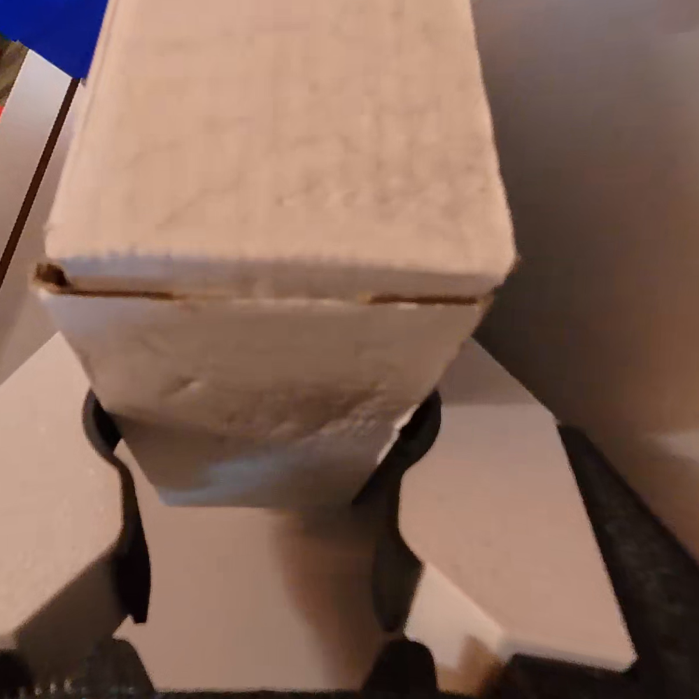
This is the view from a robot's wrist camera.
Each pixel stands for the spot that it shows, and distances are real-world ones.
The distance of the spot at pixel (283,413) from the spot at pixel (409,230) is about 39 mm.
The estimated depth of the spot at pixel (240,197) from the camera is 61 mm.
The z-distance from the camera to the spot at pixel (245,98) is 69 mm.
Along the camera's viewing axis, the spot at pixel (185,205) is 60 mm out.
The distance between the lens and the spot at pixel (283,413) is 89 mm.
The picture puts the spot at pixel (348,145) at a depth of 67 mm.
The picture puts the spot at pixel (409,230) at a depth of 62 mm.
